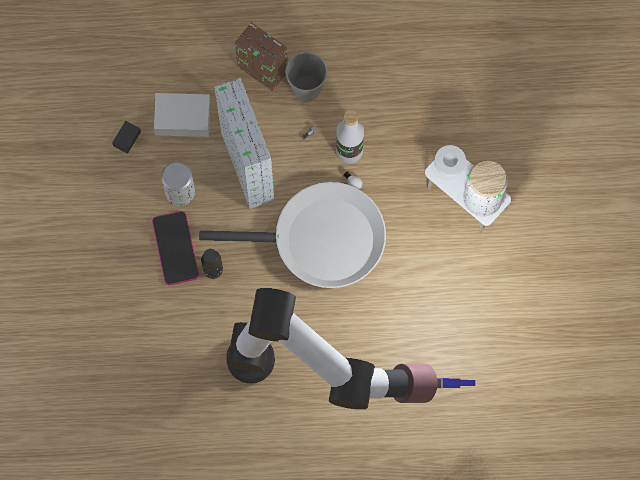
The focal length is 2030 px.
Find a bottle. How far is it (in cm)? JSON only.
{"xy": [349, 138], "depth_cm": 436.9}
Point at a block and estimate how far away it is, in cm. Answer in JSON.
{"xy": [126, 137], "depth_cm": 450.8}
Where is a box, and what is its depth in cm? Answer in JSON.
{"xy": [245, 143], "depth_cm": 421.3}
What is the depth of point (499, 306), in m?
4.429
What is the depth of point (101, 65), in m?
4.580
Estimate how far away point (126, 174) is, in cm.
451.0
